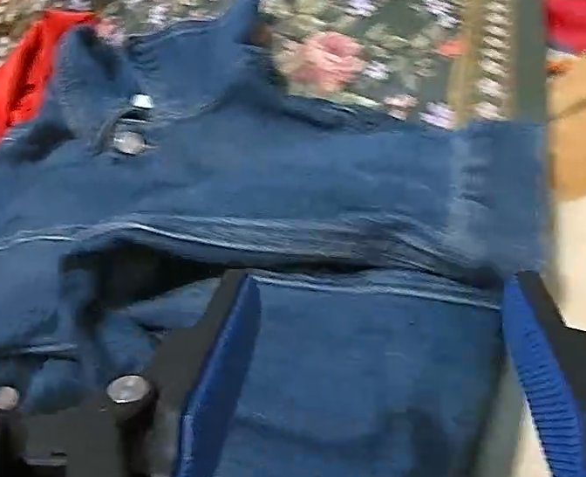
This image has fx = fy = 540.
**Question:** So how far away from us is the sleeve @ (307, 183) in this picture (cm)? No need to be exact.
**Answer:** Close to 26cm.

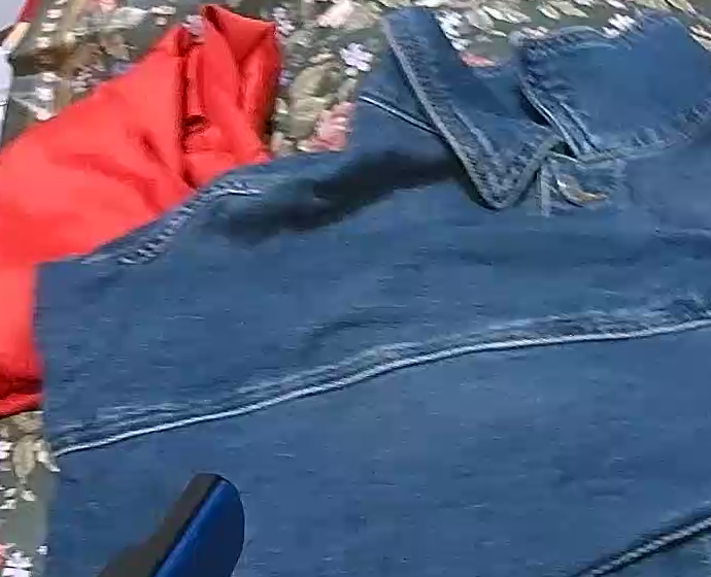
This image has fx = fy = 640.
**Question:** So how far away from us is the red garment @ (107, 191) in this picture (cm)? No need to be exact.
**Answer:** Close to 36cm.

